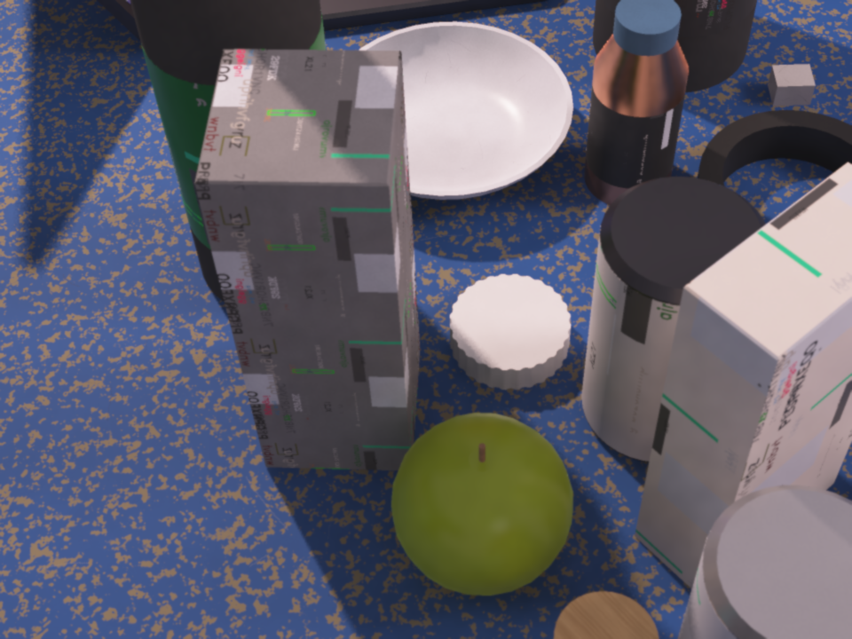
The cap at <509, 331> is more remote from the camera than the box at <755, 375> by 19.0 centimeters.
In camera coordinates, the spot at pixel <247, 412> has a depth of 61.0 centimeters.
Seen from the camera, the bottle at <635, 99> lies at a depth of 61.9 centimeters.
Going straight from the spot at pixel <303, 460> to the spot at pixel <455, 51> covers 26.8 centimeters.
